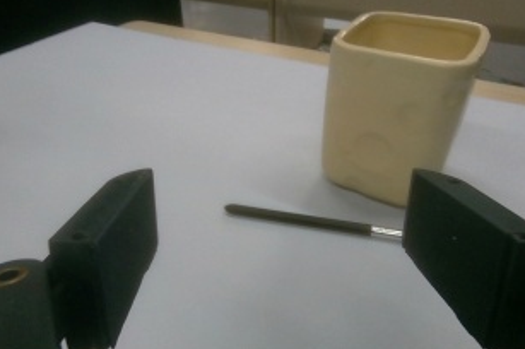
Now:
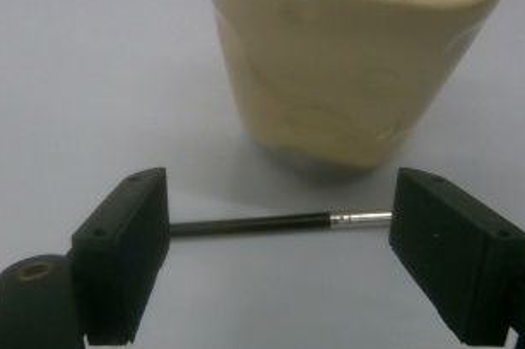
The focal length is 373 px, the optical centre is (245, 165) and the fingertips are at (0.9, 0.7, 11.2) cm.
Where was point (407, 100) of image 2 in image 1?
[429, 127]
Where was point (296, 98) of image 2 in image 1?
[363, 126]
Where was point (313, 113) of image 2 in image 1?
[372, 139]
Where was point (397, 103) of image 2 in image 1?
[423, 129]
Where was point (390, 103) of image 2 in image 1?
[418, 128]
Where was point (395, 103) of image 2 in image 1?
[422, 129]
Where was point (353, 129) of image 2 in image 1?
[395, 153]
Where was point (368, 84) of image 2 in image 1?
[405, 112]
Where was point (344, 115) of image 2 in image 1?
[390, 140]
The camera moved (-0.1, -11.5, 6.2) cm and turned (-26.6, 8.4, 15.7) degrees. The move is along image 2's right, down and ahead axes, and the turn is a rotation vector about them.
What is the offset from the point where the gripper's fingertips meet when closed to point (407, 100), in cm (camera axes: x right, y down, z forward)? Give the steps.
In image 1: (429, 127)
Lens distortion: small
Corrected for the turn = (429, 127) rotated by (26.6, -8.4, -15.7) degrees = (350, -113)
Shift in y = -113 - 100 = -213 px
Pixels from centre = -113 - 165 = -278 px
Depth = (focal length · move down - pixels from centre · move ahead) / shift = (373 · (-11.5) - (-278) · 6.2) / (-213) = (-4289.5 - (-1723.6)) / (-213) = -2565.9 / (-213) = 12.0 cm
Right of the camera = (x - centre x) · depth / focal length = (407 - 245) · 12.0 / 373 = 5.2 cm
Down from the camera = (y - centre y) · depth / focal length = (100 - 165) · 12.0 / 373 = -2.1 cm
Offset = (right, down, depth) - fingertips = (5.2, -2.1, 12.0) - (0.9, 0.7, 11.2) = (4.3, -2.8, 0.8) cm
If I closed now, would that point be between the fingertips? no
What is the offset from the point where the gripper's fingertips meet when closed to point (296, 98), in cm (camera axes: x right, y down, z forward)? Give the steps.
In image 1: (363, 126)
Lens distortion: small
Corrected for the turn = (363, 126) rotated by (26.6, -8.4, -15.7) degrees = (278, -96)
Shift in y = -96 - 98 = -194 px
Pixels from centre = -96 - 165 = -261 px
Depth = (focal length · move down - pixels from centre · move ahead) / shift = (373 · (-11.5) - (-261) · 6.2) / (-194) = (-4289.5 - (-1618.2)) / (-194) = -2671.3 / (-194) = 13.8 cm
Right of the camera = (x - centre x) · depth / focal length = (296 - 245) · 13.8 / 373 = 1.9 cm
Down from the camera = (y - centre y) · depth / focal length = (98 - 165) · 13.8 / 373 = -2.5 cm
Offset = (right, down, depth) - fingertips = (1.9, -2.5, 13.8) - (0.9, 0.7, 11.2) = (1.0, -3.2, 2.6) cm
If I closed now, would that point be between the fingertips? no
